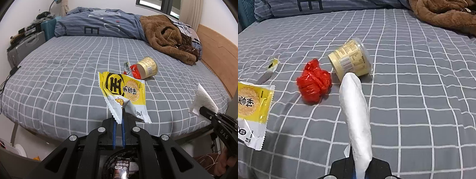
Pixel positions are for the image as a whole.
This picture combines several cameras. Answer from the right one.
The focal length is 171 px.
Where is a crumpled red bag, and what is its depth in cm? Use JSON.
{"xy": [314, 83], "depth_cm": 30.3}
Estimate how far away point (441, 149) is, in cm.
22.6
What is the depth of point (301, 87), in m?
0.300
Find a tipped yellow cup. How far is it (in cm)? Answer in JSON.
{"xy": [350, 59], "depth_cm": 31.8}
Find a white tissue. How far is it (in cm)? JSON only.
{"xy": [357, 113], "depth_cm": 11.1}
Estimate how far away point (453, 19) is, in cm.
54.8
